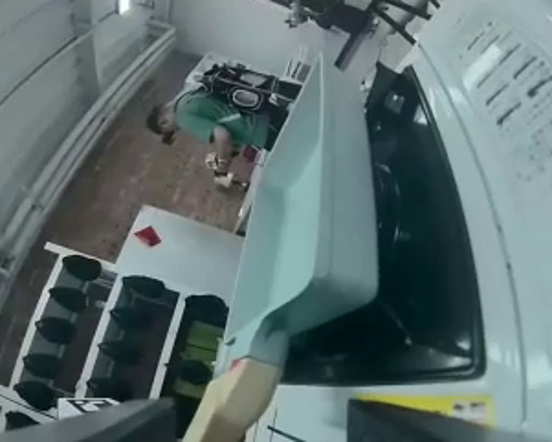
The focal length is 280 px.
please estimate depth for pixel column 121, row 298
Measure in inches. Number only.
60.8
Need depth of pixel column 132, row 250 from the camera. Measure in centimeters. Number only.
171.1
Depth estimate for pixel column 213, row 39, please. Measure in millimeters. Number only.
3750
